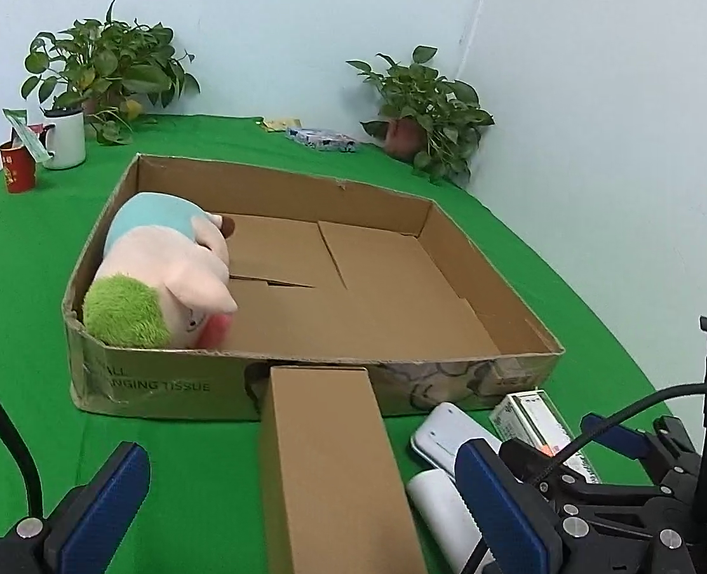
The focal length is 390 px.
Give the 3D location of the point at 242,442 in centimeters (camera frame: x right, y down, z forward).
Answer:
(-7.8, 11.0, 25.5)

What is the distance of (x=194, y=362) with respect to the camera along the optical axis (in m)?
0.222

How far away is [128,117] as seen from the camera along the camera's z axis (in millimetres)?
848

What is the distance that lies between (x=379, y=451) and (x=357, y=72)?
128.8 centimetres

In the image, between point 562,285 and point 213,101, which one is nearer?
point 562,285

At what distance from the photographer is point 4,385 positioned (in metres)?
0.209

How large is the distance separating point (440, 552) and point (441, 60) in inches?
56.59

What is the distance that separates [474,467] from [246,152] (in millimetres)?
874

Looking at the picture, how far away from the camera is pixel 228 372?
0.235m

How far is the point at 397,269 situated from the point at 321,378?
0.320 m

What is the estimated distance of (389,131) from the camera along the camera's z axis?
123.3 centimetres

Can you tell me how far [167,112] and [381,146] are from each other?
2.428 ft

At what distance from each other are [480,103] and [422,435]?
1146mm

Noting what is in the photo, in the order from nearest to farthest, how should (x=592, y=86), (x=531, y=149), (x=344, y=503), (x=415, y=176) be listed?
(x=344, y=503)
(x=592, y=86)
(x=531, y=149)
(x=415, y=176)

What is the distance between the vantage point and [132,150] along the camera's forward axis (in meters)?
0.706

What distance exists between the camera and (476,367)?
0.307m

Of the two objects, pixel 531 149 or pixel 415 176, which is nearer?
pixel 531 149

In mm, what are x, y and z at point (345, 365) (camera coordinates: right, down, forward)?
(-5, 52, 254)

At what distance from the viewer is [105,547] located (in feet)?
0.205

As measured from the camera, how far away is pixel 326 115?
49.58 inches

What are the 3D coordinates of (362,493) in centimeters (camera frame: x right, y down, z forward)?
(0.7, 10.2, 17.5)

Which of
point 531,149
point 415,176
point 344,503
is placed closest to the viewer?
point 344,503

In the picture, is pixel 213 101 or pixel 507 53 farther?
pixel 213 101
